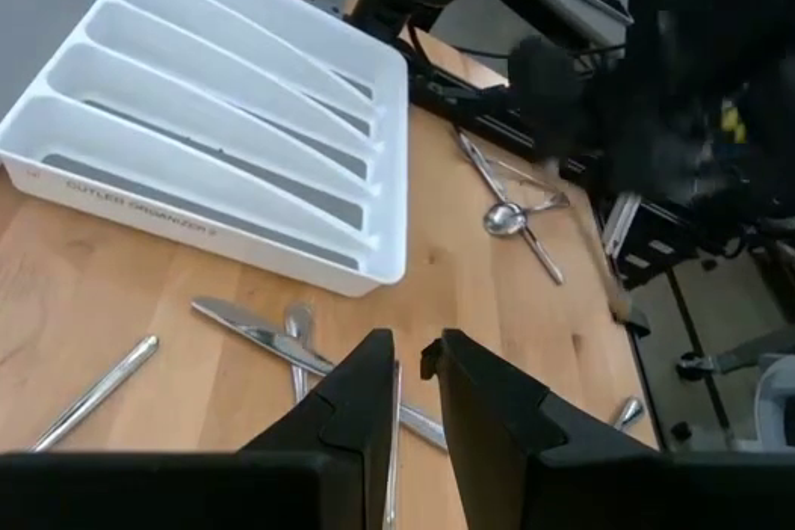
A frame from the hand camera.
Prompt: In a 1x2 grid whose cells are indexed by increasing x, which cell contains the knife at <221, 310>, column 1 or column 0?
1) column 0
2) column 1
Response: 1)

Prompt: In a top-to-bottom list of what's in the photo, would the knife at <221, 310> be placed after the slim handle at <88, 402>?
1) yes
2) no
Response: 2)

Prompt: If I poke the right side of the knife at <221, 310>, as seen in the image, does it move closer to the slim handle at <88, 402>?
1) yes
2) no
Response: 1)

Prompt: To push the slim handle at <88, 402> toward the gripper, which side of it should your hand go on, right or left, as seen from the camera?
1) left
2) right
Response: 1)

